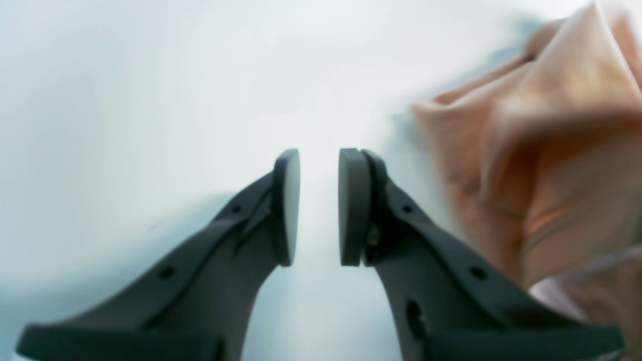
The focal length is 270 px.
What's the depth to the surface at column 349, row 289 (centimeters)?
14.4 centimeters.
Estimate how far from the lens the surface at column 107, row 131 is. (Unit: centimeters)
17.6 centimeters.
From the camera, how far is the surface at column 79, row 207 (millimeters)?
161 millimeters.
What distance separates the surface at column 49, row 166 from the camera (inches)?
6.7 inches.
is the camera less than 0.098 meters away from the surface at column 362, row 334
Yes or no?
No.
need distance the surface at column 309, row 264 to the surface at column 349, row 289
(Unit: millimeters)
25 millimeters.
